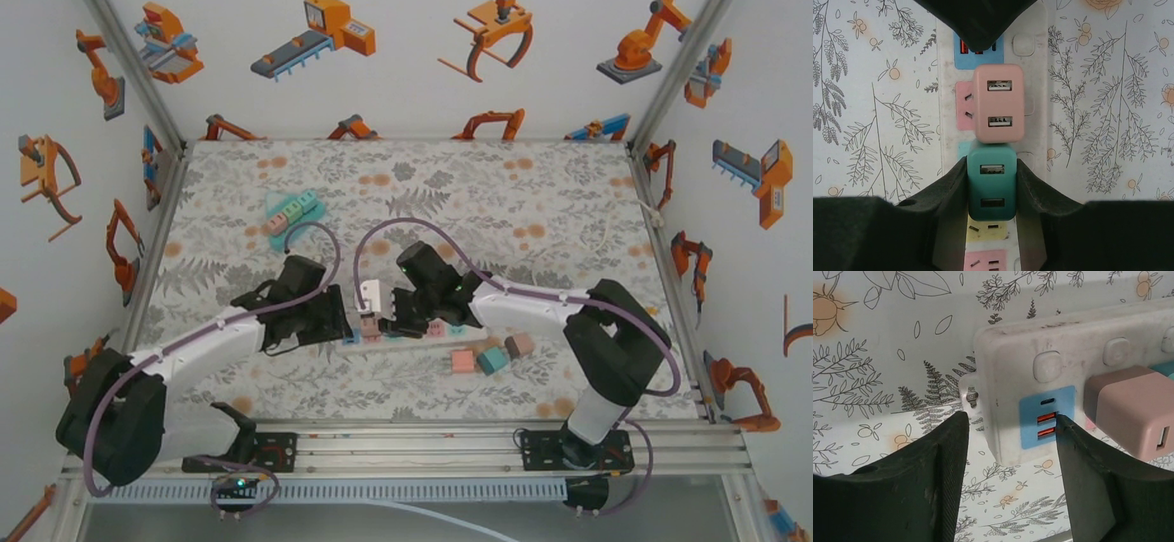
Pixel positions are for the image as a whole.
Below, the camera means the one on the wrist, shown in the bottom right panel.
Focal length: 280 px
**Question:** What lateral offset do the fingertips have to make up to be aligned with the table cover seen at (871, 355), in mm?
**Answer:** 70 left

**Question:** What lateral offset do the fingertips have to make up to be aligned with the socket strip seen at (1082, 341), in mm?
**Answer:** 36 right

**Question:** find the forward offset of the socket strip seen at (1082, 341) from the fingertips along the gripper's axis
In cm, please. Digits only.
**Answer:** 2.6

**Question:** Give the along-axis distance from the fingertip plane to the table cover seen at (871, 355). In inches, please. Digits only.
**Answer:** 0.6

